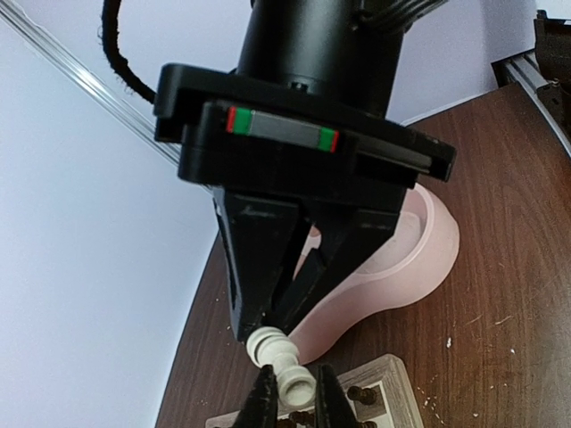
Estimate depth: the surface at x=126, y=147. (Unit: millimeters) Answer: It's roughly 630 mm from the lens.
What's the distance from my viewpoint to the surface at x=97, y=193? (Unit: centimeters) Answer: It's 55 cm away.
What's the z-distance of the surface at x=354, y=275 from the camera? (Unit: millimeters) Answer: It's 314 mm away.
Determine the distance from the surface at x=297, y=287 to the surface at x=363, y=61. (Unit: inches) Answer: They're about 3 in apart.
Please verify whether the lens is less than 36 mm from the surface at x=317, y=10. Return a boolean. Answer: False
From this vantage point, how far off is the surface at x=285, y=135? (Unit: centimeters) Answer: Its depth is about 7 cm.
